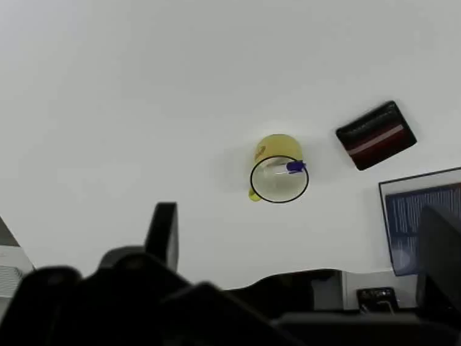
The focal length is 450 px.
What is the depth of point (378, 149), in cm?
76.3
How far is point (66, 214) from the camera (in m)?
0.953
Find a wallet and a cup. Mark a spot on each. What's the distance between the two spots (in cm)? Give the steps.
Wallet: pixel (375, 136), depth ≈ 75.2 cm
Cup: pixel (277, 176), depth ≈ 75.7 cm
Offset in the image plane ≈ 17.6 cm
Depth offset = 75.7 - 75.2 = 0.5 cm
Distance = sqrt(offset in the image plane^2 + depth offset^2) = sqrt(17.6^2 + 0.5^2) = 17.6 cm
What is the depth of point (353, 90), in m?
0.740
